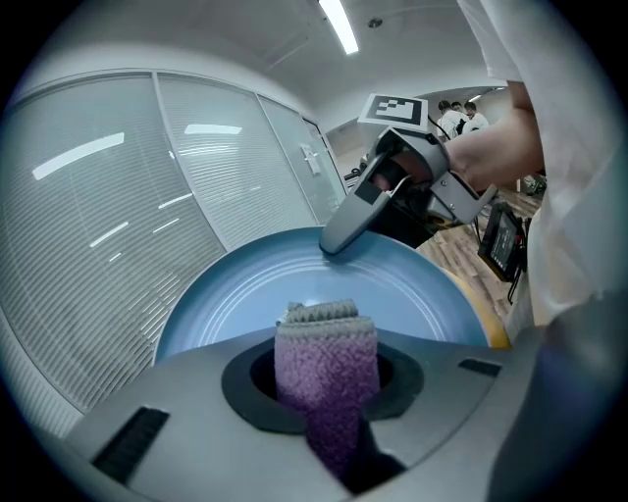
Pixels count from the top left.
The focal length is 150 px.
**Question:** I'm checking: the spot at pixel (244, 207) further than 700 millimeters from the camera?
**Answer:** yes

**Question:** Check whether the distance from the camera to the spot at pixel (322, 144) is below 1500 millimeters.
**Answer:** no

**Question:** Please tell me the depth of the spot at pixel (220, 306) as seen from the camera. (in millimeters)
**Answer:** It's roughly 113 millimeters from the lens.

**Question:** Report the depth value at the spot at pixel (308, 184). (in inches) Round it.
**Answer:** Its depth is about 68 inches.

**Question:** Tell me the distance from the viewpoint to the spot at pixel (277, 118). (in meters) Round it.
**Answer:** The spot at pixel (277, 118) sits about 1.39 meters away.

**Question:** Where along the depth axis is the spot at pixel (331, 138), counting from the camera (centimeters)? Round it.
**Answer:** The depth is 329 centimeters.

